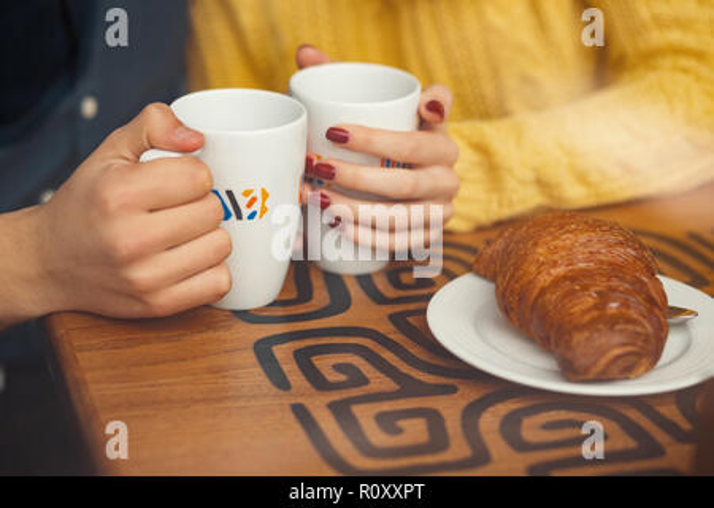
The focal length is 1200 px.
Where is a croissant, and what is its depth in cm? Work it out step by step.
Location: (579, 292)
Opposite edges: (500, 234), (660, 354)
Apparent size = √((660 - 500)² + (354 - 234)²) = 200 px
Actual size ≈ 9.9 cm
Depth = focal length × actual size / apparent size = 1200 × 9.9 / 200 = 59.4 cm
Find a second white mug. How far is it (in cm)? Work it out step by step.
Location: (354, 108)
Opposite edges: (348, 273), (357, 64)
Apparent size = √((357 - 348)² + (273 - 64)²) = 209 px
Actual size ≈ 12.4 cm
Depth = focal length × actual size / apparent size = 1200 × 12.4 / 209 = 71.2 cm
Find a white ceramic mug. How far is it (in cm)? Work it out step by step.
Location: (249, 178)
Opposite edges: (240, 89), (262, 305)
Apparent size = √((262 - 240)² + (305 - 89)²) = 217 px
Actual size ≈ 11.5 cm
Depth = focal length × actual size / apparent size = 1200 × 11.5 / 217 = 63.6 cm
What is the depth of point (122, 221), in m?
0.606
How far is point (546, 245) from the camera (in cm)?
61.6
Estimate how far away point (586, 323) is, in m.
0.564
